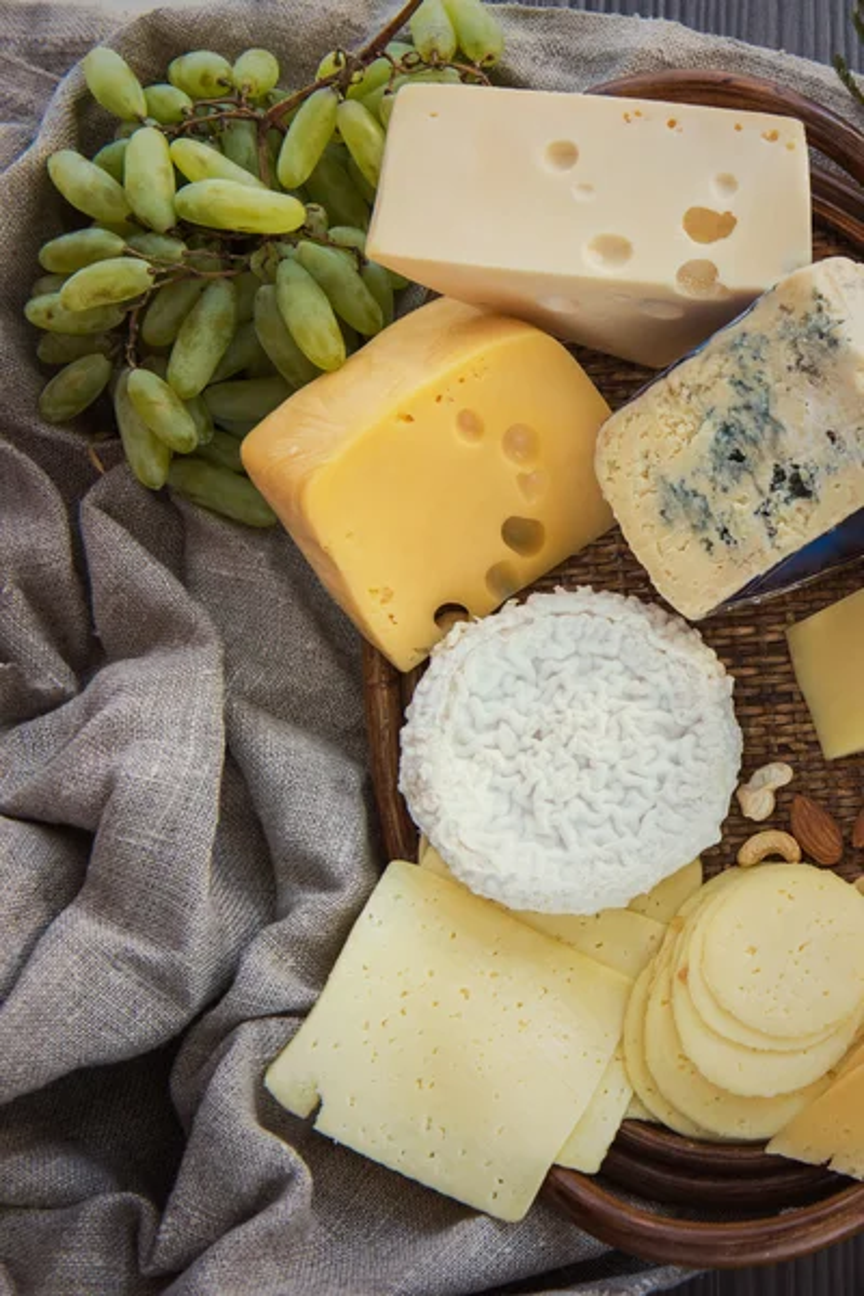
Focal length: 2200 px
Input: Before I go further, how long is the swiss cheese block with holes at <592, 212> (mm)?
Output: 123
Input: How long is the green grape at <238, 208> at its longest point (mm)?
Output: 36
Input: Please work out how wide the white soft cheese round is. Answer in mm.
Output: 101
